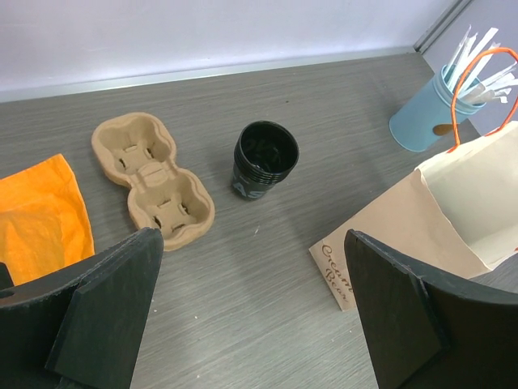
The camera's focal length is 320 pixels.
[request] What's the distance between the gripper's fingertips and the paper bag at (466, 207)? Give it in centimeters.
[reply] Estimated at 39.3 centimeters.
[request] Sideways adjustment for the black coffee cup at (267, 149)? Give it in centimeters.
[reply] My estimate is 1.8 centimeters to the right.
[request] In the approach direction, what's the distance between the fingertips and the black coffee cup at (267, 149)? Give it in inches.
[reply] The black coffee cup at (267, 149): 11.8 inches.
